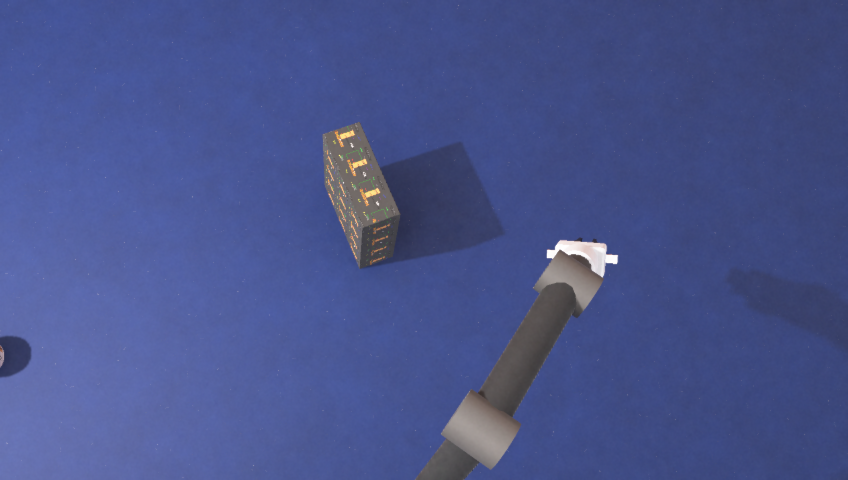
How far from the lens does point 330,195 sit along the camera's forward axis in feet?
4.84

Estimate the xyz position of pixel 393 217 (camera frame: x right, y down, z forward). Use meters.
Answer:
(-0.046, -0.034, 1.282)

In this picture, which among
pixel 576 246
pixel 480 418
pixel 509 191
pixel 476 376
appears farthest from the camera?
pixel 509 191

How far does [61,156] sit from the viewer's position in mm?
1477

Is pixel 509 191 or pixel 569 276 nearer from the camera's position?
pixel 569 276

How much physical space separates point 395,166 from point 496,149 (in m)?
0.19

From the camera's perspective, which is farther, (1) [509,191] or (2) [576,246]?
(1) [509,191]

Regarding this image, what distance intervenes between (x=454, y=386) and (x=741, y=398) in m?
0.49

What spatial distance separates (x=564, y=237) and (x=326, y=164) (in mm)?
442

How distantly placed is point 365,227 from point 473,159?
13.85 inches

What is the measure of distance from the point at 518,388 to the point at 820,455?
814mm

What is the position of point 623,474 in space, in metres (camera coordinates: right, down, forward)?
(0.323, 0.380, 1.383)

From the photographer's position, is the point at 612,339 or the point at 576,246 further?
the point at 612,339

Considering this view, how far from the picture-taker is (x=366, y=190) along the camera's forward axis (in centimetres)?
128.8

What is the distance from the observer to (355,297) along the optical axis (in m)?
1.44

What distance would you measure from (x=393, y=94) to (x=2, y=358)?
31.26 inches

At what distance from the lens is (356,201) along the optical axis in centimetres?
128.0

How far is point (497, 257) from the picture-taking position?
1488mm

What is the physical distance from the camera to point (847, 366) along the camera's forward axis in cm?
148.0

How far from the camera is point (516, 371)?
88.2cm

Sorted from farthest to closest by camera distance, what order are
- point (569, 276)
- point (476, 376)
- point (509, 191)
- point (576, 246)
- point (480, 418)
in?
1. point (509, 191)
2. point (476, 376)
3. point (576, 246)
4. point (569, 276)
5. point (480, 418)

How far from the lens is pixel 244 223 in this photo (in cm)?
146.7

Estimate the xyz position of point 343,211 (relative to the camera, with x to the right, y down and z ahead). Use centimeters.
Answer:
(-13.2, -4.7, 139.5)
